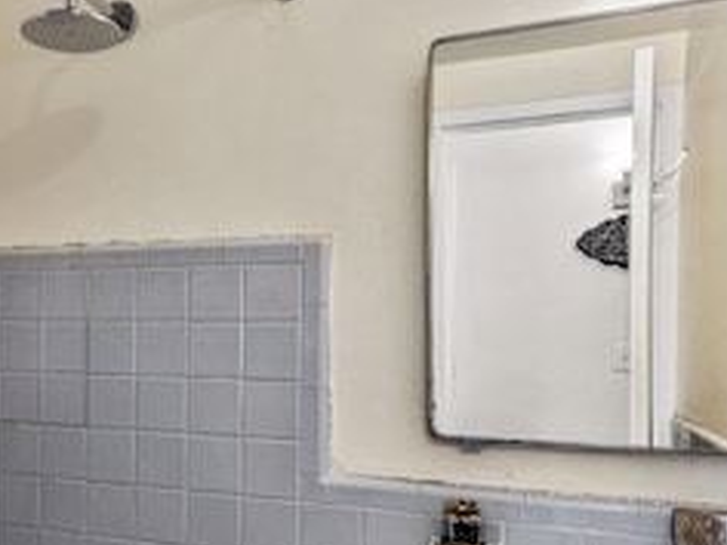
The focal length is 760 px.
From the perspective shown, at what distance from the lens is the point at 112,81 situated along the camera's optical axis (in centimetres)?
143

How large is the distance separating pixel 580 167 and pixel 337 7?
1.57 feet

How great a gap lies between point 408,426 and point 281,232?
1.29 ft

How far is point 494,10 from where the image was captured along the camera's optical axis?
1.36m

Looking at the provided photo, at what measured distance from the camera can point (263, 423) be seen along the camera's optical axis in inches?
52.3

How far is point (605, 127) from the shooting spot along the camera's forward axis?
1.32 metres

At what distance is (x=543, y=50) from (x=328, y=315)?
520 millimetres

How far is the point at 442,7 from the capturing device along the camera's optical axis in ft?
4.51

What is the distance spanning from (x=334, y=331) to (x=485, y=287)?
24 centimetres

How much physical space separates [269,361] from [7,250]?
1.93 feet

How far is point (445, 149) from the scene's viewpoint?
52.7 inches

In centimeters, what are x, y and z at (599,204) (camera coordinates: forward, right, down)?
(131, 32, -9)

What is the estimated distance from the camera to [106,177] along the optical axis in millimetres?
1419

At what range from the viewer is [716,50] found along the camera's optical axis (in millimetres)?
1317

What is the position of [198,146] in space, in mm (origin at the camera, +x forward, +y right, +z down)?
(1406, -311, -231)

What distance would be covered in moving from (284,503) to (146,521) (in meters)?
0.26

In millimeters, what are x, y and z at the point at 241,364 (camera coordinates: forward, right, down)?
(1341, -221, 165)

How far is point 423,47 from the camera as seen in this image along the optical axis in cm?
137
